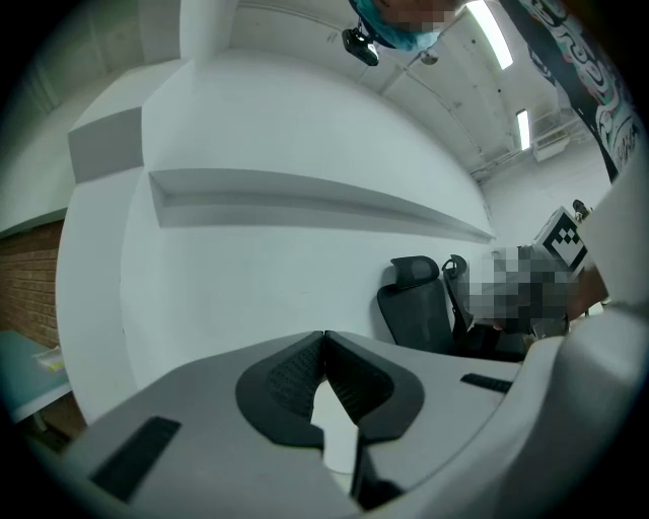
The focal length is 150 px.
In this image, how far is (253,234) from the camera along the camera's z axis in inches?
23.65

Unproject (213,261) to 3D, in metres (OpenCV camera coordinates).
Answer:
(-0.427, 0.013, 0.517)

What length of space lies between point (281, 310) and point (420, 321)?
72.5cm

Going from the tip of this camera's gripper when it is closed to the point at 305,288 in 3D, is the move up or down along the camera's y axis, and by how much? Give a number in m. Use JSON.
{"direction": "down", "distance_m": 0.077}

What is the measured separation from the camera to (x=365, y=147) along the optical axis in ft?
2.632

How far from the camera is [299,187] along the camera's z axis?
1.927ft

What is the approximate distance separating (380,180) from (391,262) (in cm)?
45.8

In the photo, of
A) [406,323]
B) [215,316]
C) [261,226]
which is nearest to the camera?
[215,316]

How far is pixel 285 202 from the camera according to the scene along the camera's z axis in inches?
26.98

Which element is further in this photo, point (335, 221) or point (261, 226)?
point (335, 221)

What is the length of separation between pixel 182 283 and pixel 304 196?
0.616 m

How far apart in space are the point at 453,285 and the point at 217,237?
1.429 metres

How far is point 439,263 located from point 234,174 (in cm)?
151.1

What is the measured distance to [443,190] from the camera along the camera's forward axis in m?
1.180

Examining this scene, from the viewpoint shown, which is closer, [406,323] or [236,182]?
[236,182]

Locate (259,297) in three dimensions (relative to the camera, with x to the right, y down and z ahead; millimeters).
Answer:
(-252, 154, 557)

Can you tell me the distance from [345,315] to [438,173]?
1682mm

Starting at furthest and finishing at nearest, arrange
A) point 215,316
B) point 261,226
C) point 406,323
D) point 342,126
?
point 342,126, point 406,323, point 261,226, point 215,316

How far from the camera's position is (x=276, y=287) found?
23.33 inches

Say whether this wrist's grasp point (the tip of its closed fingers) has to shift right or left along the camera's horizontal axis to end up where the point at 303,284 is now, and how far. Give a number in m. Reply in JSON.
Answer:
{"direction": "left", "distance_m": 0.095}

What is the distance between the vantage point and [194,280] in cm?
47.1

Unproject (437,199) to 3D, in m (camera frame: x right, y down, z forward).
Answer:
(0.931, -0.483, 1.050)

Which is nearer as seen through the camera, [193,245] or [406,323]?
[193,245]

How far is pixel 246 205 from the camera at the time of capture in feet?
2.010

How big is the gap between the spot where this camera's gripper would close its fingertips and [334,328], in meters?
0.600

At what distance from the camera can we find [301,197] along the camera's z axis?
666 millimetres

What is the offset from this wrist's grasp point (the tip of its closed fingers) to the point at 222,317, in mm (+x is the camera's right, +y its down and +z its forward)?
(-384, 169, 376)
